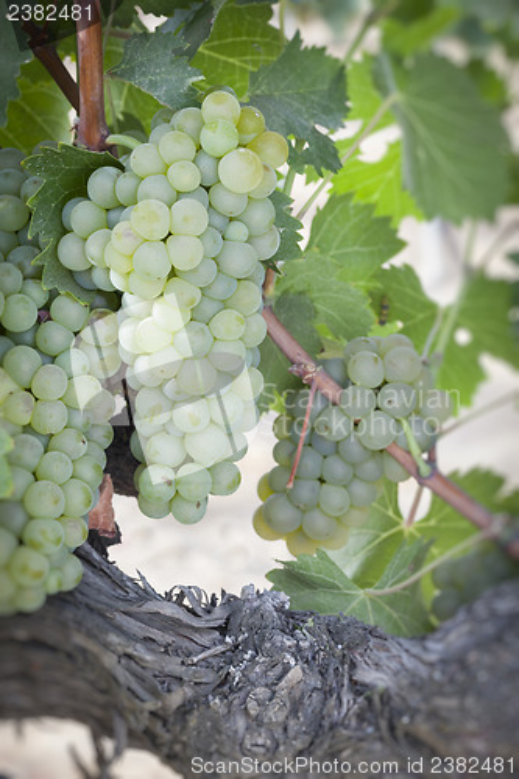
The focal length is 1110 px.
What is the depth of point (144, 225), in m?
0.519
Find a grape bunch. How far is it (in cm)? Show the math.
Location: (186, 290)
Endpoints: (183, 521), (189, 109)
Size in the image = sqrt((189 - 183)**2 + (521 - 109)**2) = 412 px
Real size ~ 20.2 cm
Distance from the camera = focal length * real size / size in the image = 1110 * 20.2 / 412 = 54.4 cm
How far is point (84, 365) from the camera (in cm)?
56.1
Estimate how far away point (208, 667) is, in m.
0.571
